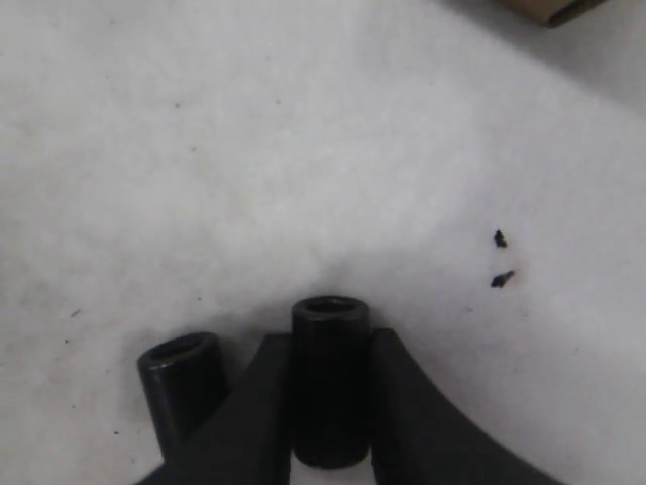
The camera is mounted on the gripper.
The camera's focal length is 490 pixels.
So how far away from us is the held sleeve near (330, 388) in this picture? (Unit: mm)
103 millimeters
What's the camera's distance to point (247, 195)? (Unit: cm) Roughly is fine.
12 centimeters
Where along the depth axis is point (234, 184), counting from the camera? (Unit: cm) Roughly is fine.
12 centimeters
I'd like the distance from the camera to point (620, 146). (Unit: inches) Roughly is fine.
5 inches
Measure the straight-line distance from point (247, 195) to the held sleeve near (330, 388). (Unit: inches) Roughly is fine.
2 inches
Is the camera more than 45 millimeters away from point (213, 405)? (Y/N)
Y
